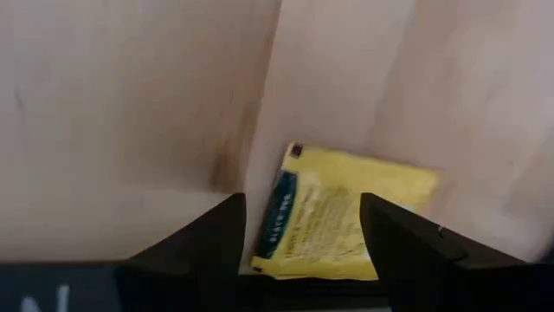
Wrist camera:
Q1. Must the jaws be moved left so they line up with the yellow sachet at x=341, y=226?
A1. No

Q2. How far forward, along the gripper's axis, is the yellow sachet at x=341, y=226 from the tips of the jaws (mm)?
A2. 15 millimeters

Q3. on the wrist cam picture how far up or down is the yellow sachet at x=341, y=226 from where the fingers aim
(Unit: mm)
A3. Down by 19 millimeters

